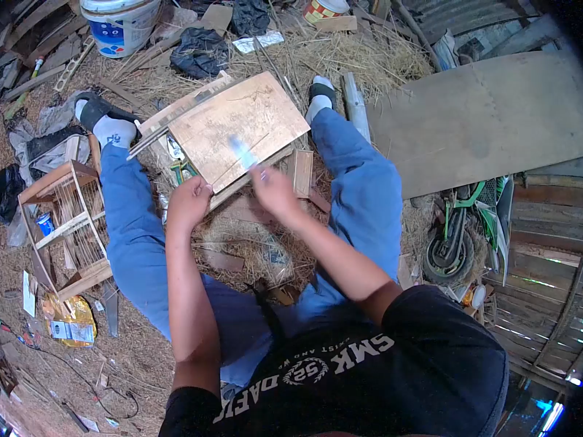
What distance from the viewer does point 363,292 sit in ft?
1.29

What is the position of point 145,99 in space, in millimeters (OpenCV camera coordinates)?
(-496, -419, 572)

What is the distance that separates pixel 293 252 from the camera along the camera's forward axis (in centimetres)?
82.2

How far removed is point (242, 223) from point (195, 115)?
39.2 cm

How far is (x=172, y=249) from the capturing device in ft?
1.10

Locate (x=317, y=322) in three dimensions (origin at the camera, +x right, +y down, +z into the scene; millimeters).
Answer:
(54, 207, 413)

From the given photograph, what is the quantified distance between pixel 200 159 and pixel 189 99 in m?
0.18

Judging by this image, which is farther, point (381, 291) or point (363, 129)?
point (363, 129)

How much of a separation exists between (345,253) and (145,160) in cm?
67.1

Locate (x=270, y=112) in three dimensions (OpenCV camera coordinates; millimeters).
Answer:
(-47, -252, 490)

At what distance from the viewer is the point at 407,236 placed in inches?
44.72

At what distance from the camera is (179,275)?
0.33 meters

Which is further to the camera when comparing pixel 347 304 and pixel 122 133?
pixel 122 133

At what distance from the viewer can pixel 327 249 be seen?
1.355 ft

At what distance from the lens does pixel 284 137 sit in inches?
19.90

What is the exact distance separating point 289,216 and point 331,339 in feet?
0.82

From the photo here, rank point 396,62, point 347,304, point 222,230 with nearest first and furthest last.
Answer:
point 347,304 < point 222,230 < point 396,62

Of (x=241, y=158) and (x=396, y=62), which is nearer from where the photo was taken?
(x=241, y=158)

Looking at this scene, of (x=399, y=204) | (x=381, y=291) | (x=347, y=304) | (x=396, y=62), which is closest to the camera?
(x=381, y=291)

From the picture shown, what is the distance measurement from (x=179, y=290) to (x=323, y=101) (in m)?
0.77

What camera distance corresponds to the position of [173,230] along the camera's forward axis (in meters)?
0.34

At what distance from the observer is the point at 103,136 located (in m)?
0.45

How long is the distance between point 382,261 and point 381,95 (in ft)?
2.44
